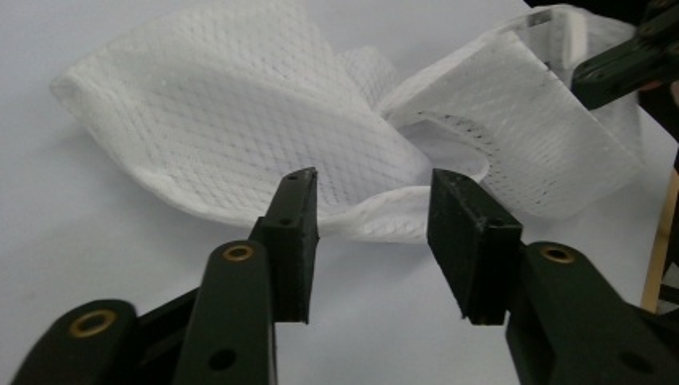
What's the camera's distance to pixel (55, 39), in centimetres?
18 centimetres
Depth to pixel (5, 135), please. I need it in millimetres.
154 millimetres
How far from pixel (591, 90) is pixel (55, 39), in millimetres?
291 millimetres
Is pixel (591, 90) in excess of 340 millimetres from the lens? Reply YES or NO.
NO
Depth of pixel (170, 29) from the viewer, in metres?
0.16 metres
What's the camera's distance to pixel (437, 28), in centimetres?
33 centimetres
